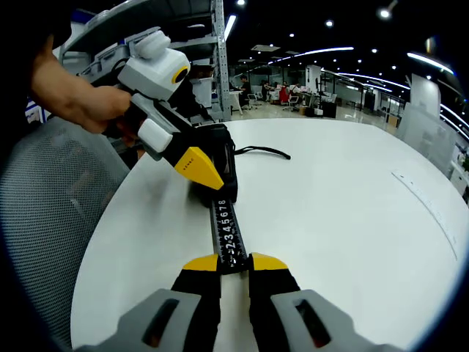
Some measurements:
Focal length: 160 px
1. Would a ruler show the tape measure at column 229, row 243 as wider than 5 cm?
no
2. The tape measure at column 229, row 243 is how far from the camera in cm? Answer in a sentence.
It's 12.6 cm away.
